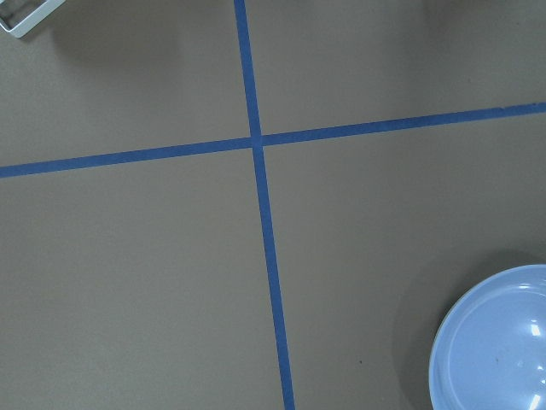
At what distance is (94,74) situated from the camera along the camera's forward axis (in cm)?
36.0

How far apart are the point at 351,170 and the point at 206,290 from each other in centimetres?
17.6

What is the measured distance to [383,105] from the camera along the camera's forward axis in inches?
14.49

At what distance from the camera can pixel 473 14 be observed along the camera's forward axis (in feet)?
1.20

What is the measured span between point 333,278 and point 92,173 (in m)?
0.24

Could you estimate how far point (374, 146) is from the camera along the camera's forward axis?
14.56 inches

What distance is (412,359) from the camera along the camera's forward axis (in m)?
0.38

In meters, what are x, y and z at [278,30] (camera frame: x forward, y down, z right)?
(0.363, -0.162, 0.005)

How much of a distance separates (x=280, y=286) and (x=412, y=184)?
0.16m

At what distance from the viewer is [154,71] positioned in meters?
0.36

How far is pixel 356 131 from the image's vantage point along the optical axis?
0.37 m

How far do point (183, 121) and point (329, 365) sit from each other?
26.6 centimetres

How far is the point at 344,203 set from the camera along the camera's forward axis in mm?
371

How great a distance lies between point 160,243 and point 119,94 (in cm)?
14.1

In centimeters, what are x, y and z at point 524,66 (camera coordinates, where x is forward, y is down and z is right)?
(37.0, -13.2, 23.5)

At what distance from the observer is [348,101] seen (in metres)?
0.37

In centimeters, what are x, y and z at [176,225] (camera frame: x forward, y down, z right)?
(36.8, 1.6, -9.0)

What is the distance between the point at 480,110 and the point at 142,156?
317mm
